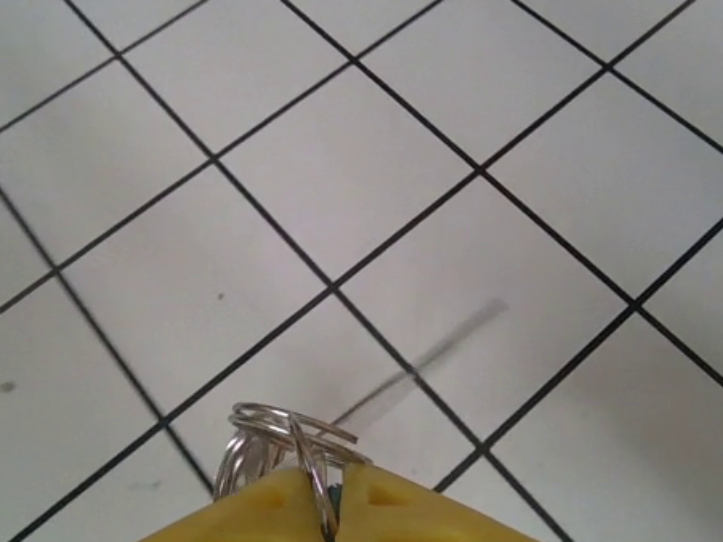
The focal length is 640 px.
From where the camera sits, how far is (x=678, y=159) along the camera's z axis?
13.22 inches

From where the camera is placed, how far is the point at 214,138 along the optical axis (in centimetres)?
34.3

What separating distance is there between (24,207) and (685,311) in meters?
0.33

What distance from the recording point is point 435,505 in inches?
3.06

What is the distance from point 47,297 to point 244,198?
0.11m

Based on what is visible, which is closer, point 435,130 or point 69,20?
point 435,130

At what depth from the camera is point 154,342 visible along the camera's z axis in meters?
0.29

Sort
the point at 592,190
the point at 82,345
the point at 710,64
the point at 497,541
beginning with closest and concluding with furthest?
the point at 497,541
the point at 82,345
the point at 592,190
the point at 710,64

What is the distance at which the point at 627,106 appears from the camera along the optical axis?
0.35 meters

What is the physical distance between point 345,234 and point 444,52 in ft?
0.43

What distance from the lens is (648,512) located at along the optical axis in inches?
10.49

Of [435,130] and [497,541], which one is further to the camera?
[435,130]

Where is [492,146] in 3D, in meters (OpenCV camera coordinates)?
(0.069, -0.066, 0.340)

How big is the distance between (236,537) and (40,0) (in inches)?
16.62

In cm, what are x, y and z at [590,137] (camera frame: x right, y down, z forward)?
(12.0, -7.1, 34.2)

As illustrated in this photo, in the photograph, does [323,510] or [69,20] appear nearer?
[323,510]

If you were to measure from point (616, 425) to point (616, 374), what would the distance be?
2.3cm

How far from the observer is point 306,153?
339 mm

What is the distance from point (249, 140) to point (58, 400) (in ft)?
0.54

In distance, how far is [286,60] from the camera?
365 millimetres

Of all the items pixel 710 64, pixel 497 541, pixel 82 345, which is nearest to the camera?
pixel 497 541

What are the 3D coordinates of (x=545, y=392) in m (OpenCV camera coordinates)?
(0.081, 0.054, 0.287)

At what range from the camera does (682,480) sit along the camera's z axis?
27.2 centimetres
